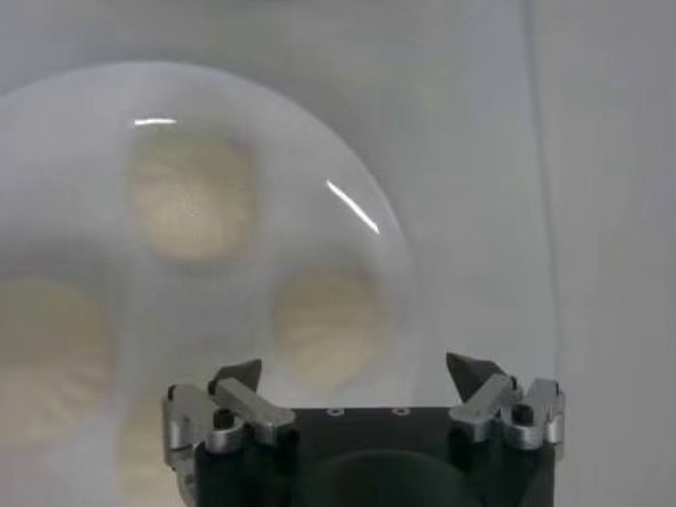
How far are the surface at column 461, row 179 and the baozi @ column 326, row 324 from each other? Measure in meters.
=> The distance is about 0.187 m.
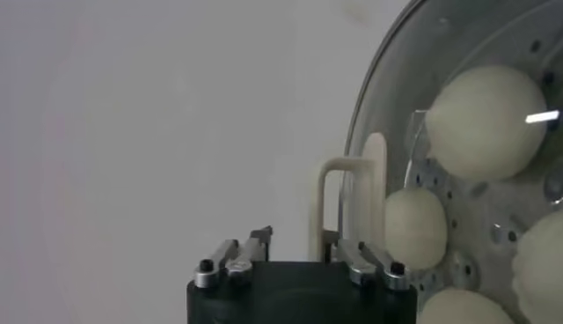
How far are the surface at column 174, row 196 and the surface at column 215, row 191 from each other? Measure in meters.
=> The distance is about 0.076 m.
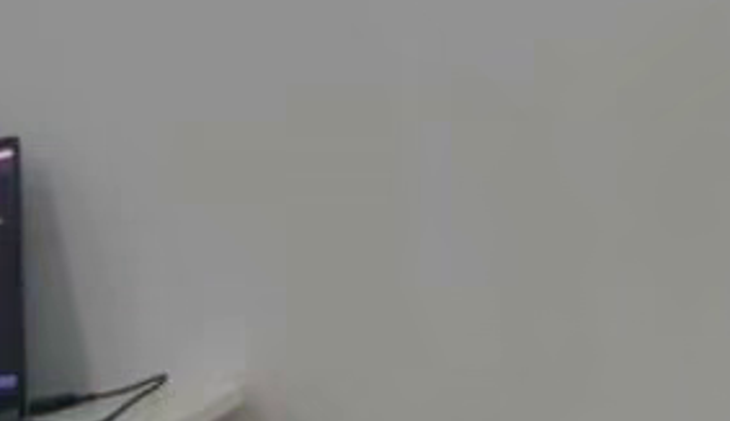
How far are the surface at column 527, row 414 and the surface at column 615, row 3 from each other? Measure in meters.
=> The distance is about 0.356 m.
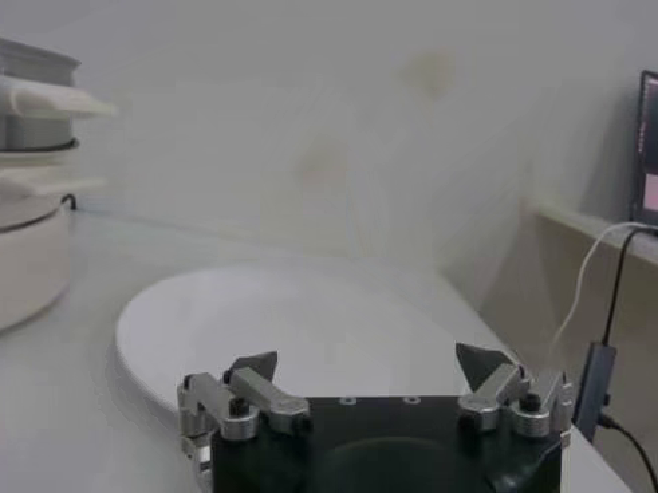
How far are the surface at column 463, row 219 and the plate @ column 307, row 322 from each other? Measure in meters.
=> The distance is about 0.411 m.
